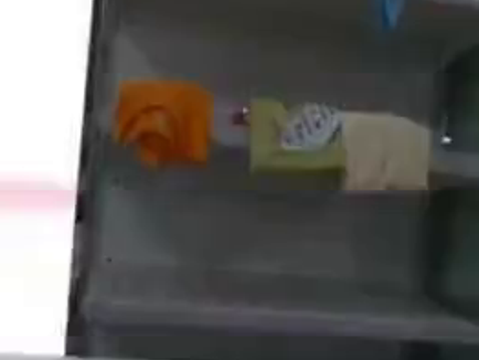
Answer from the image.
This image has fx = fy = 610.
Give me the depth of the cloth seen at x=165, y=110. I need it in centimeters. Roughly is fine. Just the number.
113
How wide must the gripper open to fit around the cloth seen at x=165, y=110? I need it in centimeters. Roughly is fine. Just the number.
18
